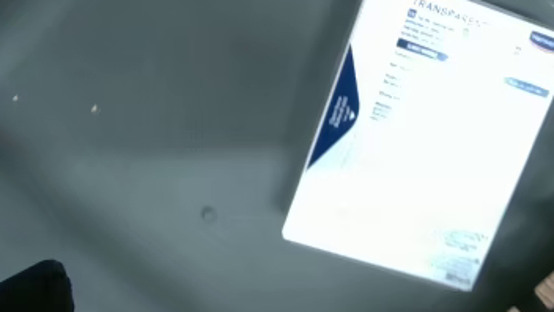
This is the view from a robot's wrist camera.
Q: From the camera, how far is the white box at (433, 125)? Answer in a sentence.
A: The camera is 19.3cm from the white box at (433, 125).
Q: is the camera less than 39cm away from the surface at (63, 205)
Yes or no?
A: yes
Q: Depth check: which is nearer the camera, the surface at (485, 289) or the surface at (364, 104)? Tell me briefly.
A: The surface at (364, 104).
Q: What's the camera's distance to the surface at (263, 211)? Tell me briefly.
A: Estimated at 22.6cm.
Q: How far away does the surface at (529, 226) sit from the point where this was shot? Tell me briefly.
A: Somewhere near 22.0cm.
